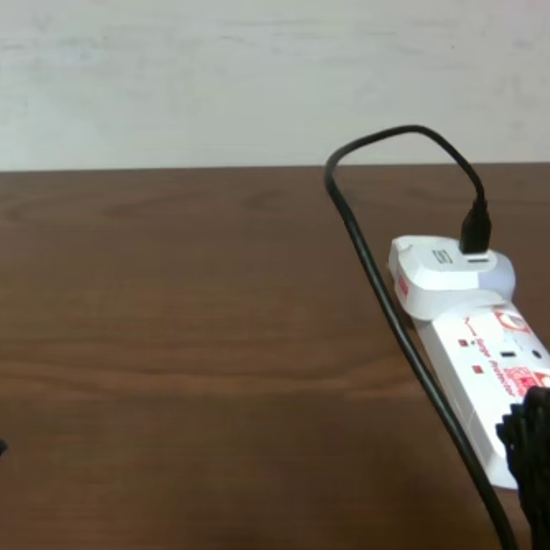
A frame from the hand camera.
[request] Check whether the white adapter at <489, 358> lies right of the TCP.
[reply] Yes.
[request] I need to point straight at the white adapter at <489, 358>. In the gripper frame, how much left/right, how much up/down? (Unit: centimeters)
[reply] 14.8 centimeters right, 11.4 centimeters down.
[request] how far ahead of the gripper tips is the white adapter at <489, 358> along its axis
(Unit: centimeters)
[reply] About 18.5 centimeters.
